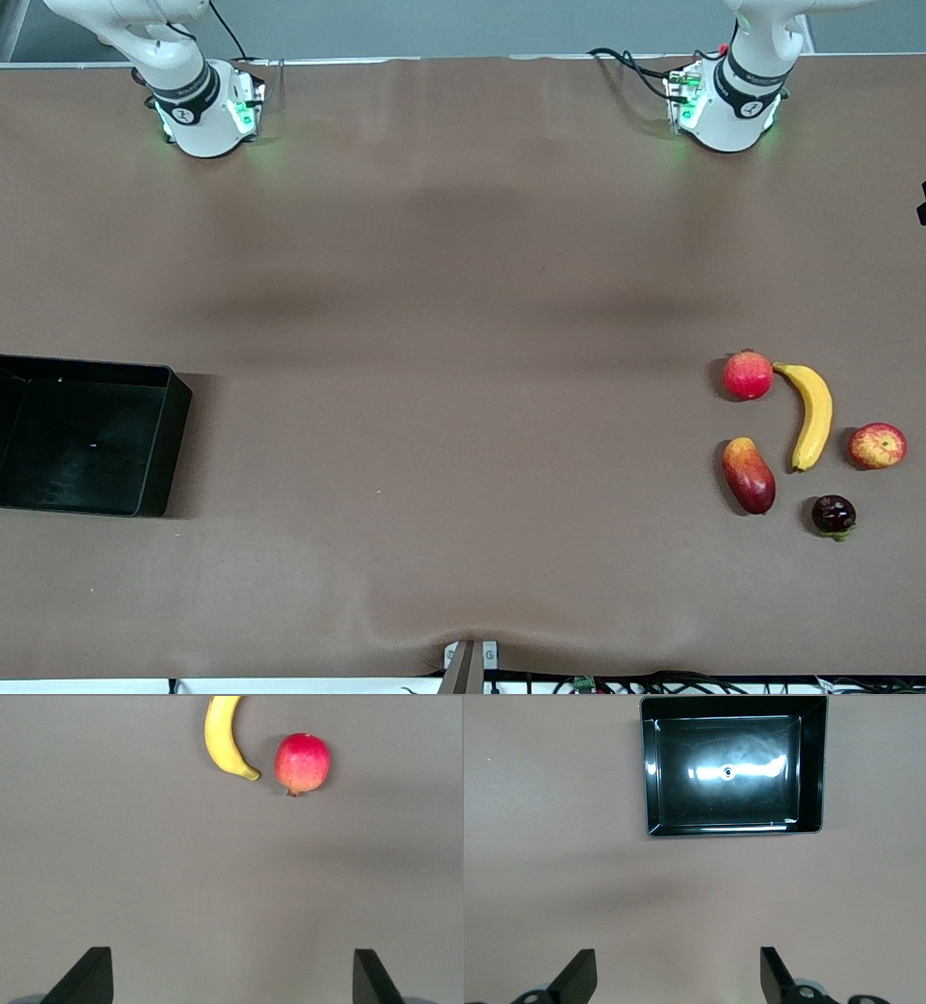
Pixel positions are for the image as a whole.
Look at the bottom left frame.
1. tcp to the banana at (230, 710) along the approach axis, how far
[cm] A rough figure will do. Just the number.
41
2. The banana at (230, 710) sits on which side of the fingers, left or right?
left
